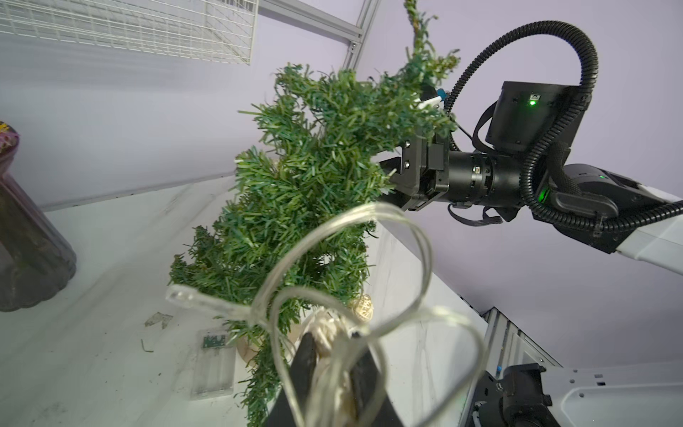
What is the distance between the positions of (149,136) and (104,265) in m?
0.24

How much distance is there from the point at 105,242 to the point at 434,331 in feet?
2.19

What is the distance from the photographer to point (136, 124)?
45.4cm

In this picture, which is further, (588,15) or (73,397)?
(588,15)

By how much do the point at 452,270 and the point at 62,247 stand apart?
84.6 centimetres

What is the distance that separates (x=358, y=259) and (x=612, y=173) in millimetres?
274

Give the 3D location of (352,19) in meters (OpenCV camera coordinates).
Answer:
(0.044, -0.489, 0.657)

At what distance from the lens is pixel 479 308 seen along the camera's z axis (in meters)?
0.71

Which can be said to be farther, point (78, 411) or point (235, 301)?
point (78, 411)

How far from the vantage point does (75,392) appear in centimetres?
28.4

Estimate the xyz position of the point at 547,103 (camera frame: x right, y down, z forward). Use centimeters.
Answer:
(20.0, -9.5, 22.6)

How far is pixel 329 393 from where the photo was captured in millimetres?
66

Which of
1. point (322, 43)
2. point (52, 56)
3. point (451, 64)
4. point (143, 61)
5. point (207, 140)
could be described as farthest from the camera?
point (322, 43)

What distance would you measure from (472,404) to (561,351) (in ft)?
1.14

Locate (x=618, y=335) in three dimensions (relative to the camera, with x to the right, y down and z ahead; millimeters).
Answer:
(621, 258, 525)

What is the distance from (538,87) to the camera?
0.23 metres

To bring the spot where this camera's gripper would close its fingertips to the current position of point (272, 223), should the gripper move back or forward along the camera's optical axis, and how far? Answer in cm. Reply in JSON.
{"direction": "forward", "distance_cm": 10.1}

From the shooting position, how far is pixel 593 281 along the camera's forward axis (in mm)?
526

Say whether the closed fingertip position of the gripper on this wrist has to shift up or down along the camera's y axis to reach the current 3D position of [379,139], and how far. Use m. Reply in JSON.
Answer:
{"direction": "up", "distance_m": 0.099}

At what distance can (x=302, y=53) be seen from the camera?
610mm

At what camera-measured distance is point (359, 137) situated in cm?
17.8

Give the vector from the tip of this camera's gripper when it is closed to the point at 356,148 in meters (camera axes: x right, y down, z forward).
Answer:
(0.015, -0.093, 0.082)

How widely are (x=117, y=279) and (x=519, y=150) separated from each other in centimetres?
58.1

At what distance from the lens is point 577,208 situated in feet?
0.75

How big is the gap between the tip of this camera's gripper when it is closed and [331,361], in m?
0.02

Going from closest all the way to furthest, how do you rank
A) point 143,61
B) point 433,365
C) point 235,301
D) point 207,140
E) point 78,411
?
point 235,301, point 78,411, point 143,61, point 433,365, point 207,140

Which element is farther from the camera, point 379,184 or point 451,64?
point 379,184
